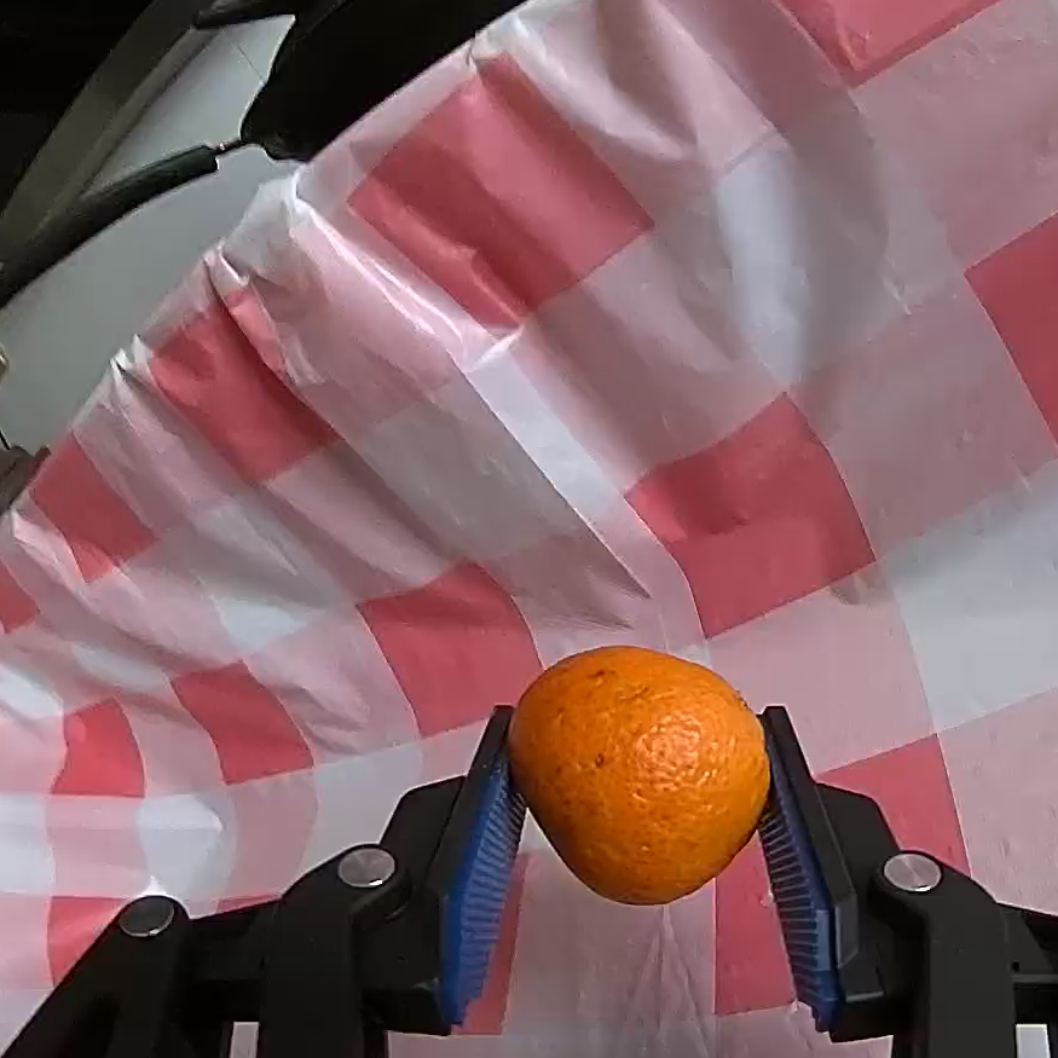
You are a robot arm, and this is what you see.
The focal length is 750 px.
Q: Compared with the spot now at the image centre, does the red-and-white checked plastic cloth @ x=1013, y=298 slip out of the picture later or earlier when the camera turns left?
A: earlier
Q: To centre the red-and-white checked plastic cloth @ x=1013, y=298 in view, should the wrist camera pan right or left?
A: right
